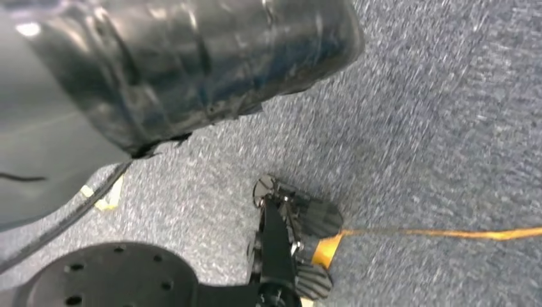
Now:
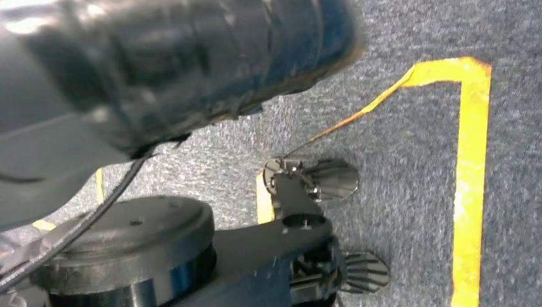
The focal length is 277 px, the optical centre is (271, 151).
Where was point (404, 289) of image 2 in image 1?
out of view
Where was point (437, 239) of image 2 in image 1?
out of view
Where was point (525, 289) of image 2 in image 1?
out of view
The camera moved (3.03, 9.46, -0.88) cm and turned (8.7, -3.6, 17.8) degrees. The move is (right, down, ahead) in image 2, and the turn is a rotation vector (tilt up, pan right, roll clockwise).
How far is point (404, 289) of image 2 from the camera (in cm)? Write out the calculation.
In image 1: out of view, so can't triangulate
Estimated depth ≈ 33.8 cm
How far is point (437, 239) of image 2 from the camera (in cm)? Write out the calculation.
In image 1: out of view, so can't triangulate
Estimated depth ≈ 31.4 cm
